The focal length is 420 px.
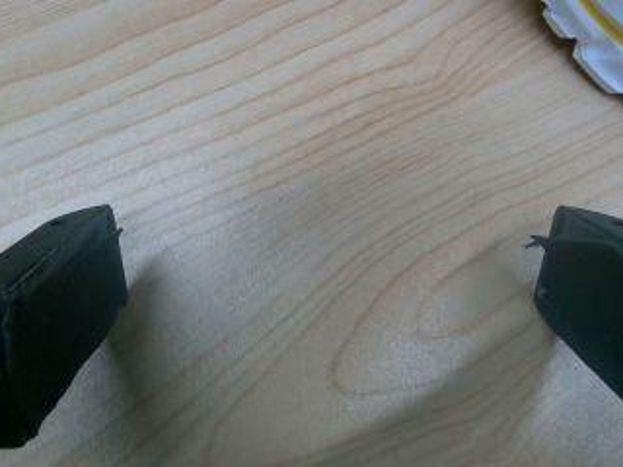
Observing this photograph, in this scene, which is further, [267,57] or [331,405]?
[267,57]

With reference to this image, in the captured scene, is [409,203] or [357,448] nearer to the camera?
[357,448]

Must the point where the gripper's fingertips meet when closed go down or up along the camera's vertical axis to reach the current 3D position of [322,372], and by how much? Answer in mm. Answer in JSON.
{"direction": "down", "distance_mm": 24}

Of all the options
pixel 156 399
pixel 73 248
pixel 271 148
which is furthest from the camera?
pixel 271 148

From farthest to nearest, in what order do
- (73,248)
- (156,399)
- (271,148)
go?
(271,148)
(156,399)
(73,248)

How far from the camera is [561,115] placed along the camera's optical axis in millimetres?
119

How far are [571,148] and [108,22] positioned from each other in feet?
0.456

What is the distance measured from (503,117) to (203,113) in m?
0.083

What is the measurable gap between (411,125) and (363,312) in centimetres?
5.4

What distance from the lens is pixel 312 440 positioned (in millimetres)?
88

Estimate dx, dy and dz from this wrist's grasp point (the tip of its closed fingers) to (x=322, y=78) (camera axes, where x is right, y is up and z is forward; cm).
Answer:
(-0.4, 5.1, 0.8)

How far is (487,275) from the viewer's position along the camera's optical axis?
0.102m

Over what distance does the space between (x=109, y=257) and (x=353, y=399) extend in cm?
5.8

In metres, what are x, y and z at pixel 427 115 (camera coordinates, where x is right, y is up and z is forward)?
(0.032, 0.033, 0.118)

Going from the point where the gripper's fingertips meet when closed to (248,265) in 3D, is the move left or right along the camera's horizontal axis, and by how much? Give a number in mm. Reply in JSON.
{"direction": "left", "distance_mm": 22}

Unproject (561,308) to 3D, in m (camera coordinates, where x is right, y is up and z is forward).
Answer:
(0.048, -0.014, 0.082)

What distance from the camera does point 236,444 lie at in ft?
0.287

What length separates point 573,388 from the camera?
94 mm

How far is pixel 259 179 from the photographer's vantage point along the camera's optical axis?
109 millimetres

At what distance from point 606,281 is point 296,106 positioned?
8.3 cm

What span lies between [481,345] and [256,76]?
9.2 centimetres

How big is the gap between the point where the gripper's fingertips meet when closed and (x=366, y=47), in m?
0.064

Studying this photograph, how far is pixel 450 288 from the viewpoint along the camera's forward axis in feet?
0.331

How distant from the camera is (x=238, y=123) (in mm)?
115

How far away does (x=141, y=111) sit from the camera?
0.115 m

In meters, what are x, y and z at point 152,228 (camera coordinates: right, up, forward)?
(-0.039, 0.001, 0.103)

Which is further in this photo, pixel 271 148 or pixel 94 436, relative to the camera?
pixel 271 148
